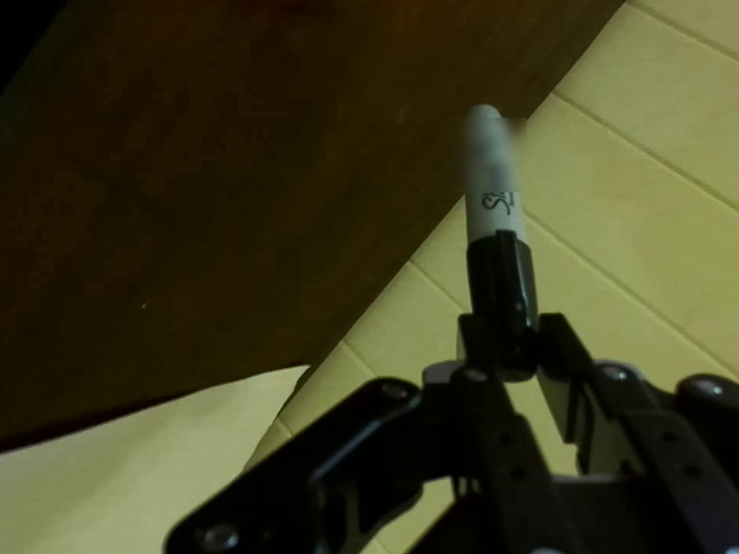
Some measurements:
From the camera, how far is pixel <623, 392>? 4.6 in
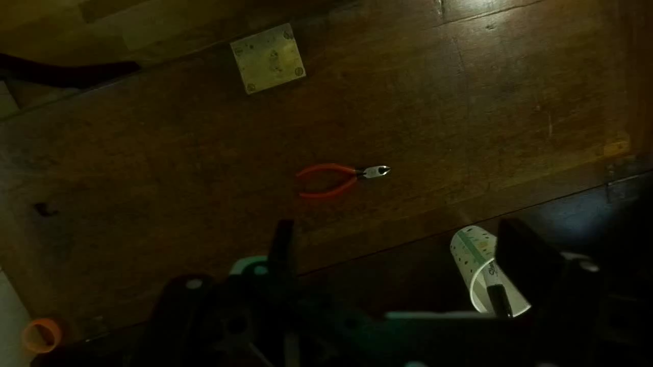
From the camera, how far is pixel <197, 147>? 19.6 in
